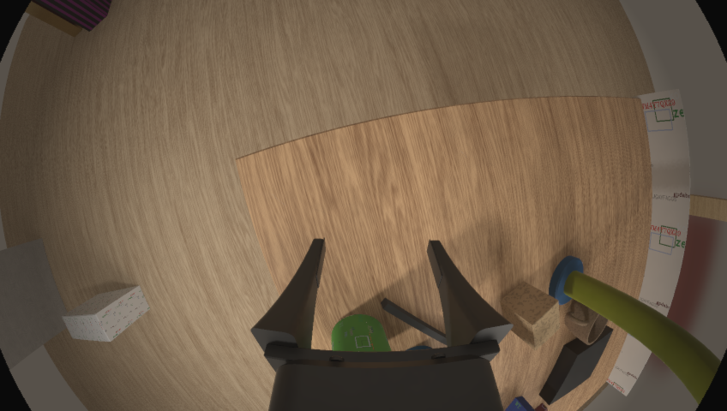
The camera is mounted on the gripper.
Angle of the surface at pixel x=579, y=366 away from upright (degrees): 90°
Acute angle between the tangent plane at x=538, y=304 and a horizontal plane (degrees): 90°
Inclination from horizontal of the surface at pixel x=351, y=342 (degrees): 90°
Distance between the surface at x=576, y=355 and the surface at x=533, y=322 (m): 0.32 metres
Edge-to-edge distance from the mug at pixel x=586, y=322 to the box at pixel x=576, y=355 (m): 0.05 metres
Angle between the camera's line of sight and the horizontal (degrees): 80°
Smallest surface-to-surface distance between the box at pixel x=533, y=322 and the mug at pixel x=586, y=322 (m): 0.10 metres
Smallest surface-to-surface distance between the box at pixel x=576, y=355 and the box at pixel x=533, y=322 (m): 0.24 metres
